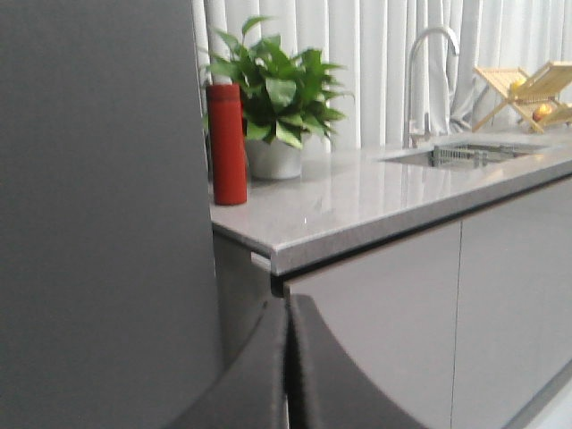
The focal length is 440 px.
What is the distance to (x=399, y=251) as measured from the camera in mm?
863

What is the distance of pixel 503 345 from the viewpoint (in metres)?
1.262

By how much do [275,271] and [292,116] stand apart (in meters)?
0.505

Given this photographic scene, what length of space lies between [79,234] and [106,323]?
12.3 cm

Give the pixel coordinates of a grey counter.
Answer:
(384,201)

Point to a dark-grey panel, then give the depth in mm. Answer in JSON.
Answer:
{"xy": [99, 197], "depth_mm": 507}

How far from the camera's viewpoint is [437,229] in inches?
37.25

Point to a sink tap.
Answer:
(407, 100)

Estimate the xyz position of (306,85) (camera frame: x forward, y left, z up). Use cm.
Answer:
(111.5, -4.2, 30.5)

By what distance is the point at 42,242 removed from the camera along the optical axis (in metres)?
0.473

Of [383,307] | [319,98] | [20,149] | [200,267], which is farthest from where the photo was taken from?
[319,98]

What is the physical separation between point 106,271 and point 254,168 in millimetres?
708

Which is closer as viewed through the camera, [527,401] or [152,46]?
[152,46]

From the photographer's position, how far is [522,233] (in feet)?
3.951

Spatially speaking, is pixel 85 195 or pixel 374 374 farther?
pixel 374 374

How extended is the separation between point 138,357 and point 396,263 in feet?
1.663

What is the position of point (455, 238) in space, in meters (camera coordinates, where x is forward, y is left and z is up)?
(0.992, -0.374, -0.074)

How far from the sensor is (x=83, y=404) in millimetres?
545

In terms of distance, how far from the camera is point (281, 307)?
105mm

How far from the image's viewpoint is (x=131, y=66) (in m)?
0.504

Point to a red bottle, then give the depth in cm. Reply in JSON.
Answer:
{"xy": [225, 144], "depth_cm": 89.3}

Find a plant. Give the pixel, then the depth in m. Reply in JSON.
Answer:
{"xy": [278, 94], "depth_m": 1.044}
